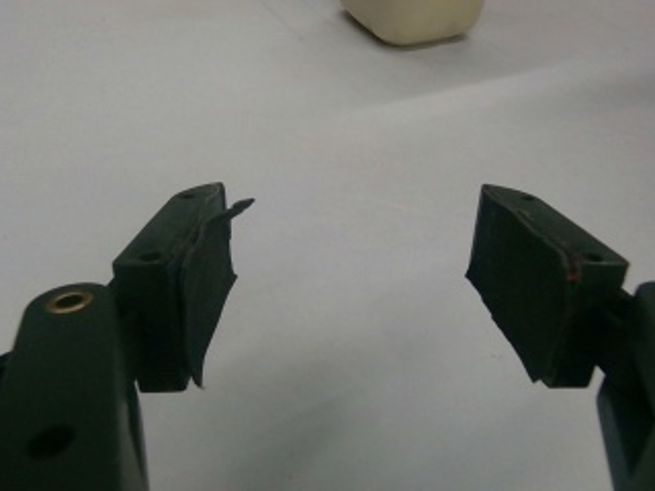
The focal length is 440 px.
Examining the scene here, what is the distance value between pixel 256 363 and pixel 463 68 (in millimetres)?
226

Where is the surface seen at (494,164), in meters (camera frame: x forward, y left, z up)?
(0.212, -0.080, 0.039)

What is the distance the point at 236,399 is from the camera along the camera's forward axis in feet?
0.427

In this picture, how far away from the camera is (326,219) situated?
0.180 m

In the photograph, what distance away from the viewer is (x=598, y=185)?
208 millimetres

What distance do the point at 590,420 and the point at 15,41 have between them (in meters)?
0.338

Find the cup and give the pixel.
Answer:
(414,19)

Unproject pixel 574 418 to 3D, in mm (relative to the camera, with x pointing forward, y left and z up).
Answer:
(135, -76, -53)

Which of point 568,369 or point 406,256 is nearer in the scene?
point 568,369

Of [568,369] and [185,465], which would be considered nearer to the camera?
[568,369]

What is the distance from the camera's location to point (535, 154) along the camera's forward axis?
0.221m

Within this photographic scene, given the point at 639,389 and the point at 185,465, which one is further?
the point at 185,465

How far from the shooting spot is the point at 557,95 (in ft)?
0.855

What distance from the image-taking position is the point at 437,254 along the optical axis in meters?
0.173

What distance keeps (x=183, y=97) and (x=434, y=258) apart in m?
0.155

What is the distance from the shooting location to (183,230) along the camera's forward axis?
3.32 inches

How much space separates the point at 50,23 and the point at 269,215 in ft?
0.719

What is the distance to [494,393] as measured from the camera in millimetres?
138
